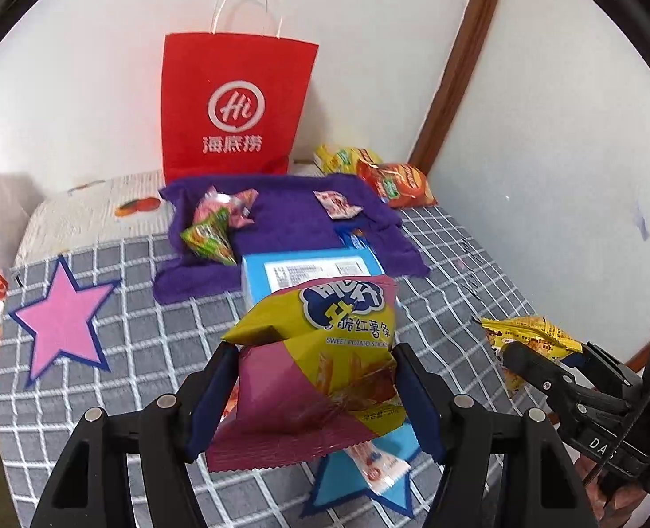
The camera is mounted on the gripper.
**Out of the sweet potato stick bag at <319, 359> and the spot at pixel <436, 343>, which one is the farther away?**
The spot at pixel <436, 343>.

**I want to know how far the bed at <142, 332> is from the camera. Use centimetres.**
About 23.5 cm.

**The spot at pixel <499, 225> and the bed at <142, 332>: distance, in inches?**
About 31.1 in.

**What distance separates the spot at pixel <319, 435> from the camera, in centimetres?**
About 10.4 cm.

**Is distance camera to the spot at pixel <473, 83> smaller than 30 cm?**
No.

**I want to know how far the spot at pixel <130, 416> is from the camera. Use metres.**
About 0.060 m.

